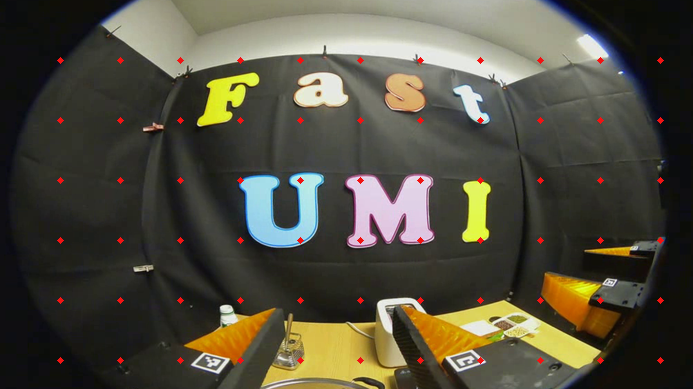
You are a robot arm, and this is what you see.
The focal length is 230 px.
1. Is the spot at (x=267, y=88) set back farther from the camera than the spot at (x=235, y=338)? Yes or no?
yes
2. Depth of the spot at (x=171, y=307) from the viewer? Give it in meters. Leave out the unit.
0.664
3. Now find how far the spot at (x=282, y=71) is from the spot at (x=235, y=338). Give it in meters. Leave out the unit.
1.155
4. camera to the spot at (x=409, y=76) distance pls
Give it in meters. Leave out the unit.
0.948
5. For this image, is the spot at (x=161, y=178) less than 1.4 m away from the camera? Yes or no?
yes
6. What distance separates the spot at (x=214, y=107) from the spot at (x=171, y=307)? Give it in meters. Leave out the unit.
1.119
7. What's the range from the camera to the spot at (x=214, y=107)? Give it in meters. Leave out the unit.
0.843
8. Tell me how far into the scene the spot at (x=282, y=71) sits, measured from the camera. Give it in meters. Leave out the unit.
0.896
